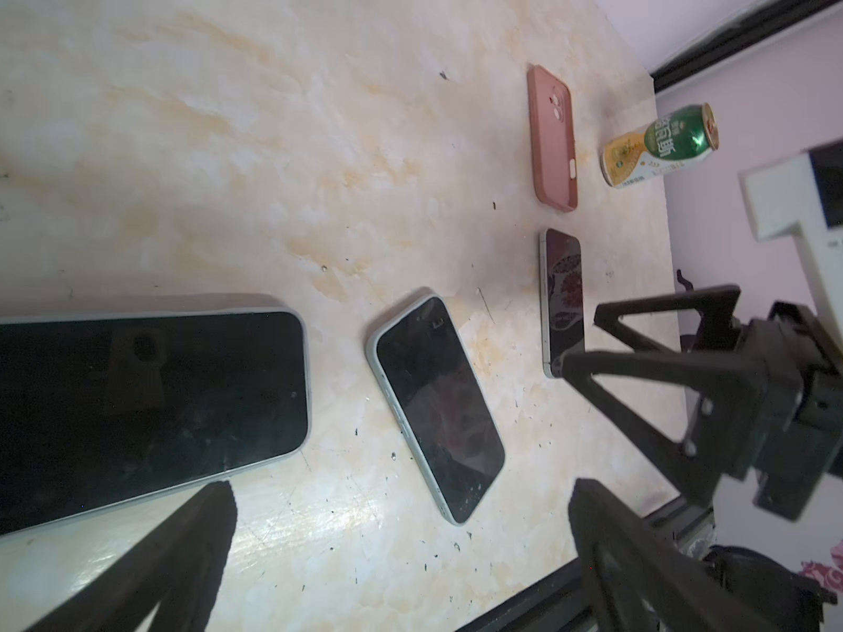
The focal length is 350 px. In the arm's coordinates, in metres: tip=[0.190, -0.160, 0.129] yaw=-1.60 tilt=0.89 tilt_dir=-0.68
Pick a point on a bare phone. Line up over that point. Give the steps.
Bare phone: pixel (418, 358)
Spot straight below the gripper: (272, 444)
Gap right in the image ≈ 0.098 m
Gap up in the image ≈ 0.043 m
Image right, in the arm's axes = (cos(yaw), sin(yaw)) = (cos(-1.60), sin(-1.60)) = (-0.029, -1.000)
Image up, in the arm's axes = (-sin(yaw), cos(yaw)) = (1.000, -0.029)
Move = gap right × image right + gap up × image up = 0.098 × (-0.029, -1.000) + 0.043 × (1.000, -0.029) = (0.040, -0.099) m
Goal = tip + move = (0.190, -0.160) + (0.040, -0.099) = (0.230, -0.259) m
Length of the move = √(0.040² + (-0.099)²) = 0.107 m
Lined up before moving (within 0.02 m)? 0.107 ≥ 0.02, so no
